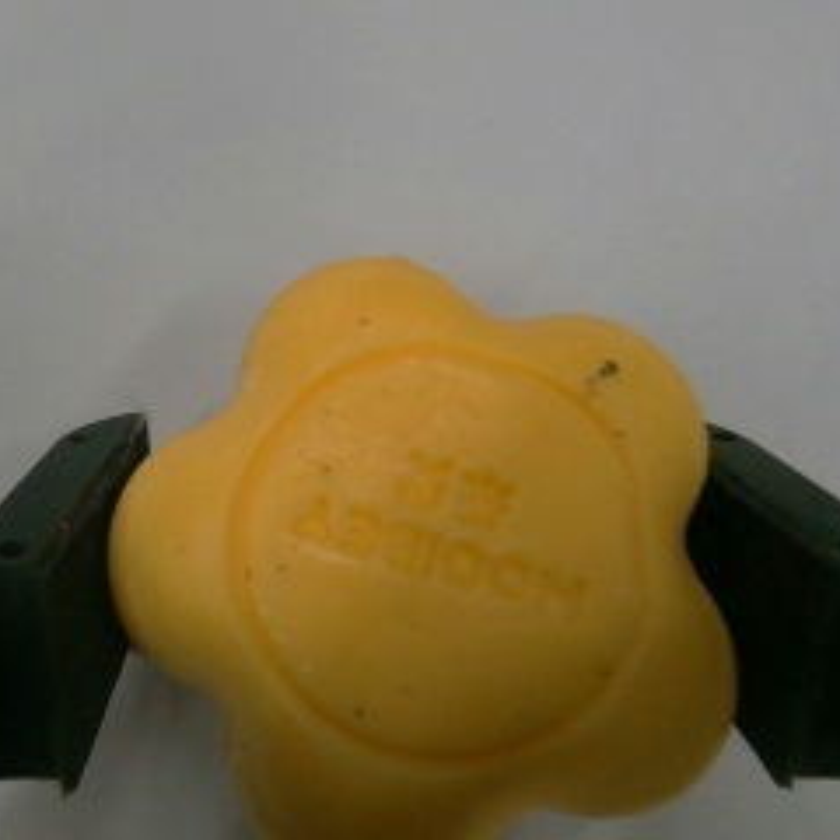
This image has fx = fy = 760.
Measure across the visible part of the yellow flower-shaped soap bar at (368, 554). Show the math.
True size ≈ 5.4 cm
Opposite edges: (112, 586), (686, 515)
Size in the image = √((686 − 112)² + (586 − 515)²) = 578 px
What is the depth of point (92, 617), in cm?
7.5
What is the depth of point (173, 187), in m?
0.121
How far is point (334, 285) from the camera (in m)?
0.076
